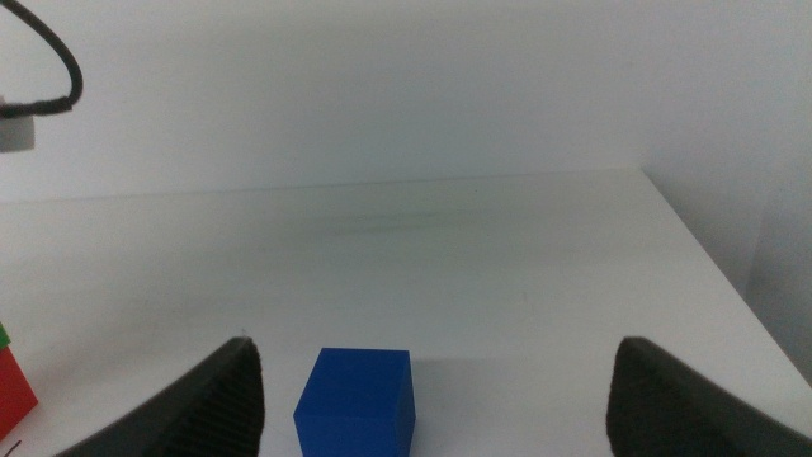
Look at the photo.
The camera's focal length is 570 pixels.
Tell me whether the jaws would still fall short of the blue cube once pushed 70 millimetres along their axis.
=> Yes
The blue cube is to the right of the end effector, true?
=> No
